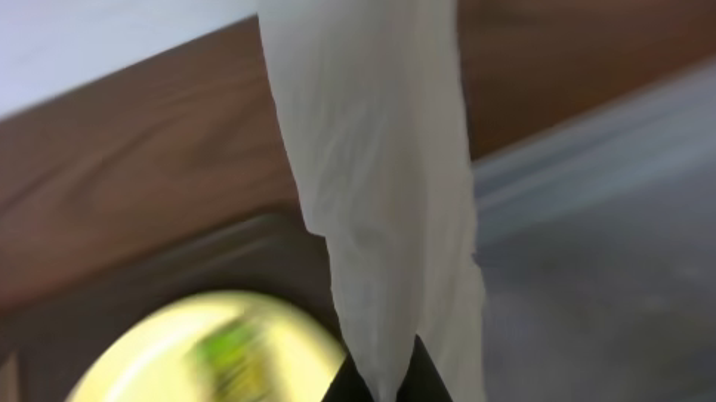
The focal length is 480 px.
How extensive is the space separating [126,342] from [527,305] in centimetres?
23.8

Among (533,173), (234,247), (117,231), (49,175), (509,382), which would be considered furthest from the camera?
(49,175)

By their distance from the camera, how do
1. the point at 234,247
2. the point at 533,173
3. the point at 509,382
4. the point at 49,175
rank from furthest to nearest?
the point at 49,175, the point at 234,247, the point at 533,173, the point at 509,382

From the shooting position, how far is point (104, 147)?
1.228 feet

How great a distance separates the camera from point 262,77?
366 mm

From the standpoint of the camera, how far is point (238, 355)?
0.282 meters

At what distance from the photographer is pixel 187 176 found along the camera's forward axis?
350mm

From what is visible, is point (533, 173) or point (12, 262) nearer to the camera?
point (533, 173)

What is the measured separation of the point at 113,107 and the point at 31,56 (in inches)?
2.40

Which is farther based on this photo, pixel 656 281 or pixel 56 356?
pixel 56 356

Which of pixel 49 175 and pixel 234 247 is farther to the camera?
pixel 49 175

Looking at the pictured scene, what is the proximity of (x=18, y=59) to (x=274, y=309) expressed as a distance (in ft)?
0.879

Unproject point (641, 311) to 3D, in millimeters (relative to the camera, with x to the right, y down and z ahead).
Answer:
(156, 61, 256)

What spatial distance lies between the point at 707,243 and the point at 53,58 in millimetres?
453

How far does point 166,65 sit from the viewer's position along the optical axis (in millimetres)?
388

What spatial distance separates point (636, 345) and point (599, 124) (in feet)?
0.444

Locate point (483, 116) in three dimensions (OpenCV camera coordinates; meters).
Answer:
(0.084, -0.057, 0.318)

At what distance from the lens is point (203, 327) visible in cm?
29.2

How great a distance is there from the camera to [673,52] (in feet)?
1.003

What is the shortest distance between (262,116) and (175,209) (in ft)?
0.297

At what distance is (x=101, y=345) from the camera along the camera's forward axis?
31.4cm

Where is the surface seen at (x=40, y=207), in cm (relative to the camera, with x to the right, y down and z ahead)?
(-23.6, 0.5, 36.7)

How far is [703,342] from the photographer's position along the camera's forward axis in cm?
24.4
